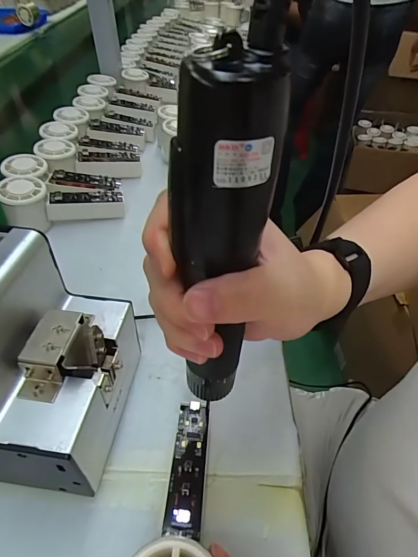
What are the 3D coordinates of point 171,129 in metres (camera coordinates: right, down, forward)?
(-0.060, -0.237, 0.560)

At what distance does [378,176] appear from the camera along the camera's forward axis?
1.44m

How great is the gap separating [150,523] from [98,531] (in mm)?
36

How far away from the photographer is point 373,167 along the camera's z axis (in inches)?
55.85

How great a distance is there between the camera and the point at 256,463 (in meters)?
0.28

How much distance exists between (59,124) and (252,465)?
1.828 ft

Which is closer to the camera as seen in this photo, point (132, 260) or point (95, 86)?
point (132, 260)

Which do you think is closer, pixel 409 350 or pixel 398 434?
pixel 398 434

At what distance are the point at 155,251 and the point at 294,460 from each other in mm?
216

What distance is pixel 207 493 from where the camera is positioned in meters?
0.26

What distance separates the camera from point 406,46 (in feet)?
4.08

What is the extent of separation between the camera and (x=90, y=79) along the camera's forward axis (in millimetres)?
709

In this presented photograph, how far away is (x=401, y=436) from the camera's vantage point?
0.25m

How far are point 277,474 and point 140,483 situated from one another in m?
0.10

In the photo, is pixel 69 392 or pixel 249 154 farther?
pixel 69 392

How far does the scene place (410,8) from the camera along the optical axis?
107.4cm

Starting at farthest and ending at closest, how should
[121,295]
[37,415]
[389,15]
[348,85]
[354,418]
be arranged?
[389,15] > [354,418] > [121,295] > [37,415] > [348,85]

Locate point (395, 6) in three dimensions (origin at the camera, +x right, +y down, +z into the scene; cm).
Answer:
(54.0, -78.9, 101.9)

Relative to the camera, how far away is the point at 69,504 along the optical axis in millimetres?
249

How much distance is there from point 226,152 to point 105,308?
0.665 ft

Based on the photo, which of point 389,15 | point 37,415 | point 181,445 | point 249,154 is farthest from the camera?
point 389,15

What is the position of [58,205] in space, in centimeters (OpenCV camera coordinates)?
(-19.2, -9.4, 45.0)

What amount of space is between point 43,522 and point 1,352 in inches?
4.74
